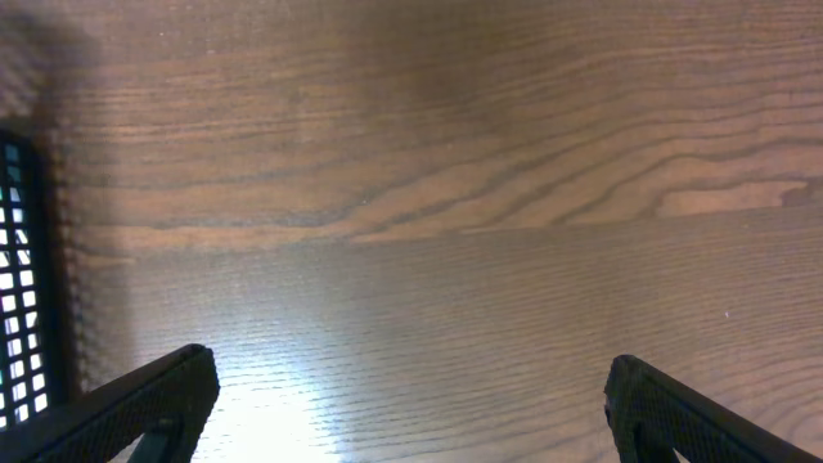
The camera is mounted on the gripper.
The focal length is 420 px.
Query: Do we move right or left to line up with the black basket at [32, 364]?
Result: Hmm, left.
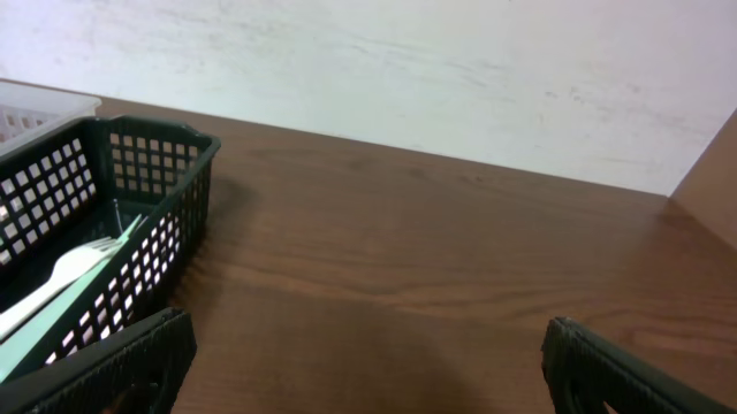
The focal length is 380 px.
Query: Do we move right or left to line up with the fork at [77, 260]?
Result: Hmm, left.
